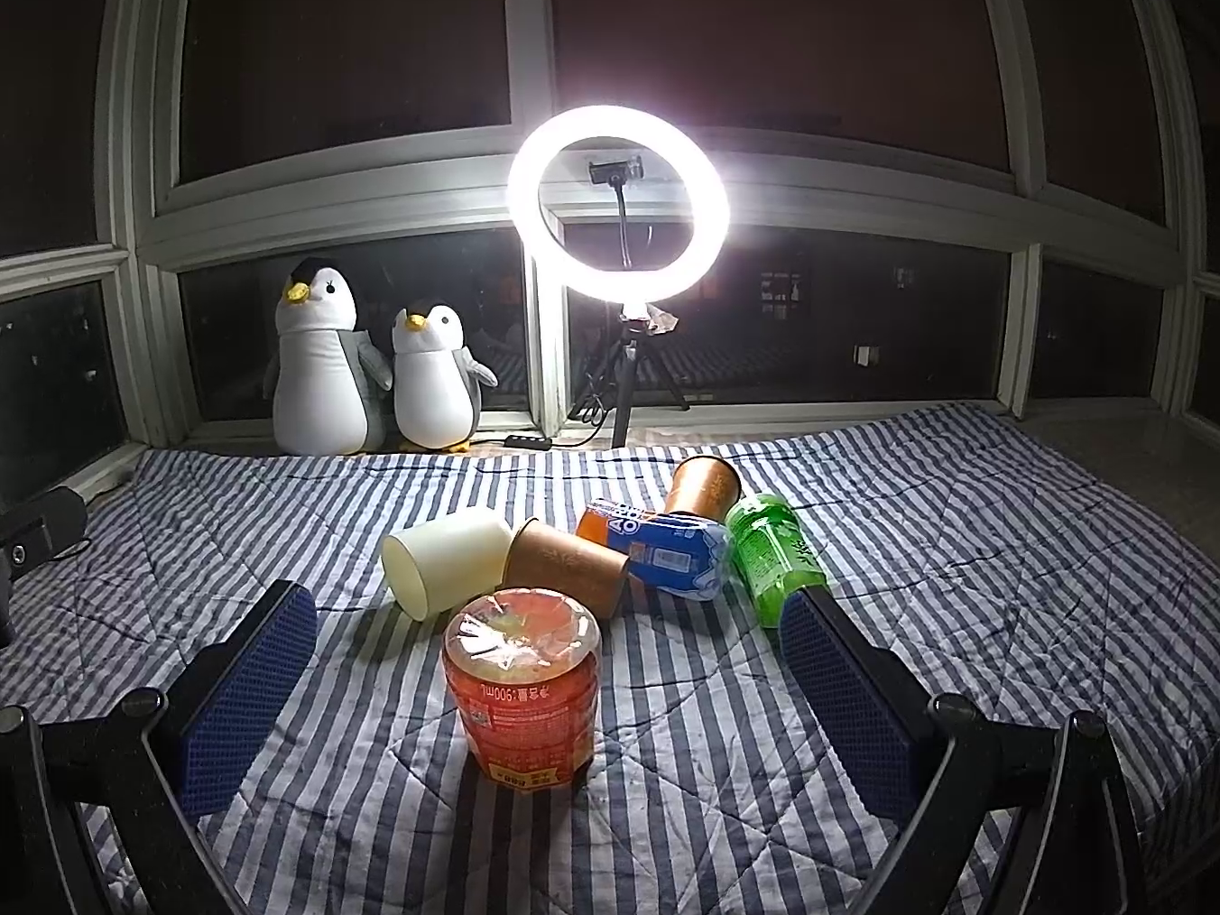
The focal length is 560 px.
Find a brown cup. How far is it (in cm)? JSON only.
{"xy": [567, 567], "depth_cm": 41.4}
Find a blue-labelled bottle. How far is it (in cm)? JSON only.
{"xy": [660, 543], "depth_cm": 43.3}
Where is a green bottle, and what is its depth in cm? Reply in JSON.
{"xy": [773, 558], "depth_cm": 39.5}
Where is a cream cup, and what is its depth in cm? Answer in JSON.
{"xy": [449, 558], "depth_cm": 42.5}
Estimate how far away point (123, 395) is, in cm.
81.4
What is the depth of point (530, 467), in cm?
70.9
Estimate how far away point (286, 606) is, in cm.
9.7
